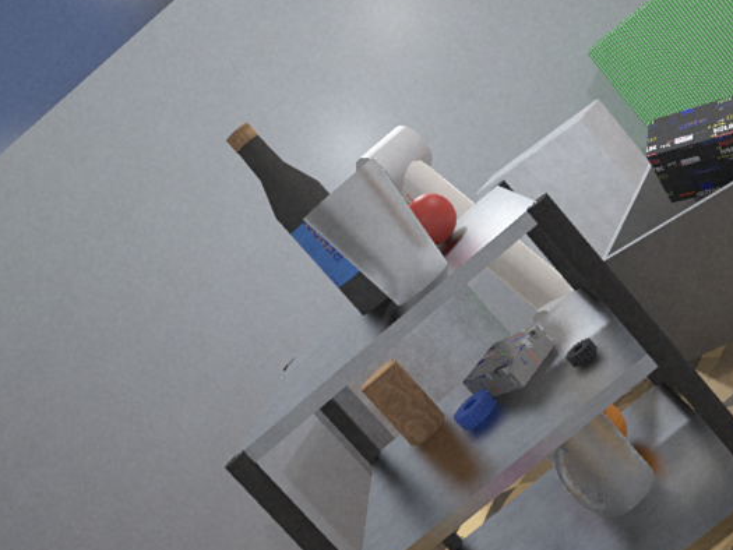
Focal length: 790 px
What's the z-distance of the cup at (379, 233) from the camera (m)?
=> Close to 0.681 m.
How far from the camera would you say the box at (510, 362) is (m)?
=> The depth is 0.805 m.
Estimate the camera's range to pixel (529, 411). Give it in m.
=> Maybe 0.740 m.
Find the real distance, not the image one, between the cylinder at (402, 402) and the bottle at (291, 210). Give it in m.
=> Looks like 0.254 m.
